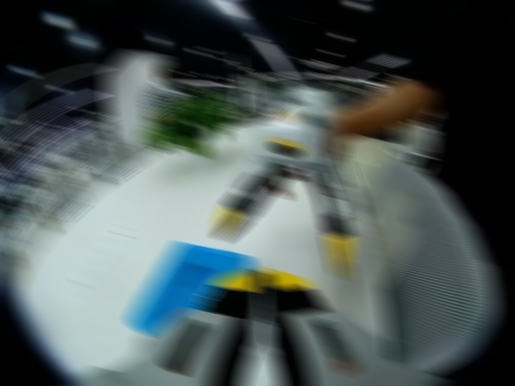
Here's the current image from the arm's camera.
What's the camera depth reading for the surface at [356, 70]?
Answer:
390.6 cm
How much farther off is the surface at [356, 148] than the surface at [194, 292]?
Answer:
305.2 cm
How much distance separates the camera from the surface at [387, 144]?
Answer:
358.7 cm
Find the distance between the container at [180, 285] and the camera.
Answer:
23.0 cm
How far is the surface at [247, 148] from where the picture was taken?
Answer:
89.4 cm
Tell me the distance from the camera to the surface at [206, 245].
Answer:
32.1 cm
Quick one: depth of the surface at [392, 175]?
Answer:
30.8 cm
